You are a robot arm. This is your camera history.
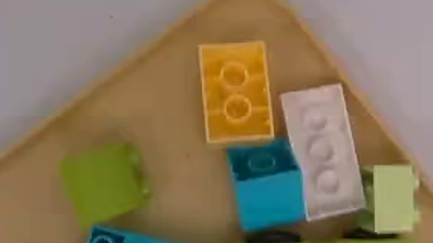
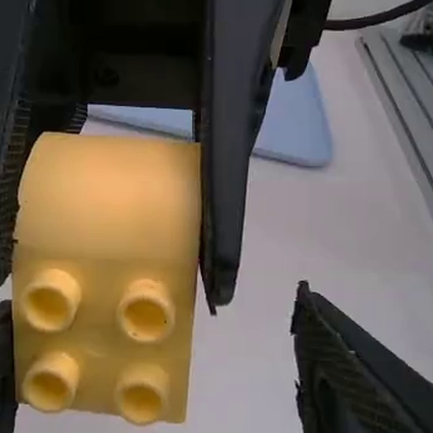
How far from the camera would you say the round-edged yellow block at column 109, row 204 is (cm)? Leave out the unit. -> 7.8
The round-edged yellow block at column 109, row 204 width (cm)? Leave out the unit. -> 3.0
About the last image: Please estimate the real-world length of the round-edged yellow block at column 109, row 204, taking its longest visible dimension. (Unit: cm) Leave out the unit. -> 4.7
